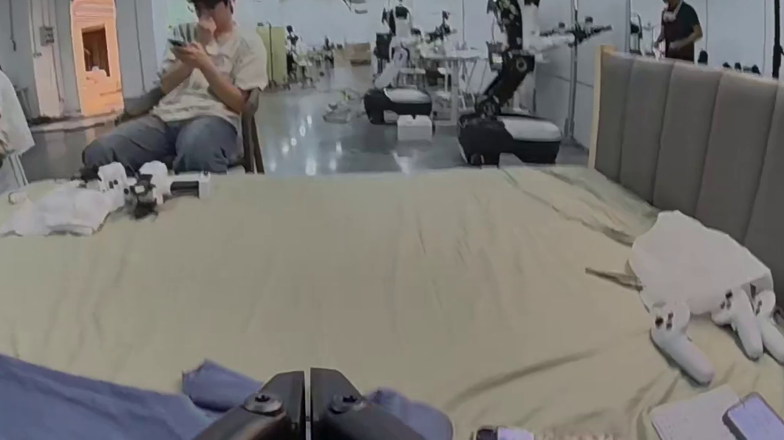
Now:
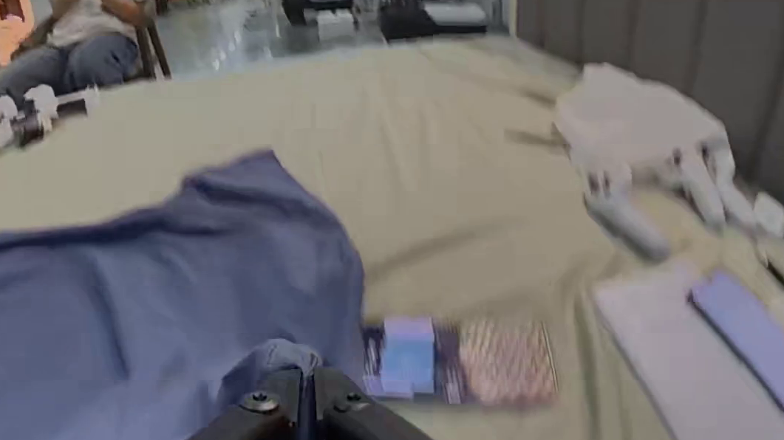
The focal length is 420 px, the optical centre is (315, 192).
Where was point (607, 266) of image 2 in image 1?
[666, 393]
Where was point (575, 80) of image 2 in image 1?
[648, 221]
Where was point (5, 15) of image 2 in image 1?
[91, 66]
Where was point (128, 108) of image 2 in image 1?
[240, 199]
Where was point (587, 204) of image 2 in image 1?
[652, 338]
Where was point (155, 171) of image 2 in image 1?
[272, 274]
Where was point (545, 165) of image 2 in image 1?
[620, 301]
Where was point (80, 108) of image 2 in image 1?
[193, 190]
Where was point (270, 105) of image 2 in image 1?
[378, 221]
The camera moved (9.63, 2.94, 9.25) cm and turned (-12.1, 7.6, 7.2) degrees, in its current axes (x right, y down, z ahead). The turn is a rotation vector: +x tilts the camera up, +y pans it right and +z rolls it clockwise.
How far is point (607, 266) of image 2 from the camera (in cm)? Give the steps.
Same point in image 1: (666, 393)
Lens distortion: too large to triangulate
Depth: about 34.0 cm
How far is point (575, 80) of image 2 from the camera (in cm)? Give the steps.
Same point in image 1: (648, 221)
Lens distortion: too large to triangulate
Depth: about 71.8 cm
